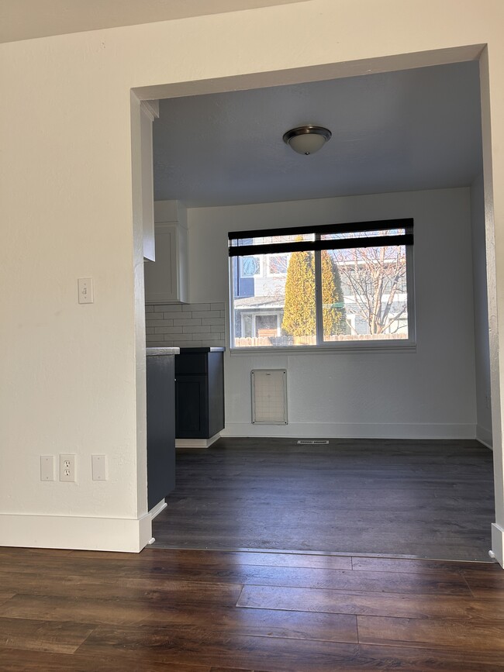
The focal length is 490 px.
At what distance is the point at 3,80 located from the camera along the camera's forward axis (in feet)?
7.58

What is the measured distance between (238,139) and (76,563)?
2803 millimetres

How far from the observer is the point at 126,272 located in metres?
2.20

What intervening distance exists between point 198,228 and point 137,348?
3.26 m

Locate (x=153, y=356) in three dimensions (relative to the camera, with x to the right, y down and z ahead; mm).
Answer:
(-509, 108, 2541)

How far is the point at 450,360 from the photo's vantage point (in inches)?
189

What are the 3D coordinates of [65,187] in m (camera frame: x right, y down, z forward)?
(-0.85, -0.68, 2.26)

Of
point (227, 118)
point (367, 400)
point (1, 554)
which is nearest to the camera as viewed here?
point (1, 554)

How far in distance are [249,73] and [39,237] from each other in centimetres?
119

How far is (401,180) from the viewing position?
178 inches

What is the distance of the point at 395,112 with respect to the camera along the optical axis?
3.14 metres

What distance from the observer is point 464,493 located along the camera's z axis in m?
2.94

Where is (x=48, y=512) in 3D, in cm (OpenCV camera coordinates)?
(-92, 80, 224)

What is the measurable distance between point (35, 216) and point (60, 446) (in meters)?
1.06

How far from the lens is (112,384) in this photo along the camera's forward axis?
2.21m

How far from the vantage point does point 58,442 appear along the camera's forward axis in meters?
2.26

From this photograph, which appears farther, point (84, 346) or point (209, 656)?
point (84, 346)

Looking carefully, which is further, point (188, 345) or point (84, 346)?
point (188, 345)

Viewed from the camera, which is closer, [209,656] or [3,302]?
[209,656]

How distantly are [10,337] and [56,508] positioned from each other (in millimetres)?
816

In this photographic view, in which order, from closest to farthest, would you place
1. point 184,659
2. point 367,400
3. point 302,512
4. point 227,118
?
point 184,659 → point 302,512 → point 227,118 → point 367,400

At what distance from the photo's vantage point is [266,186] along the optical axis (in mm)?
4551

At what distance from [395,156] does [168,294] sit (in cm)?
242
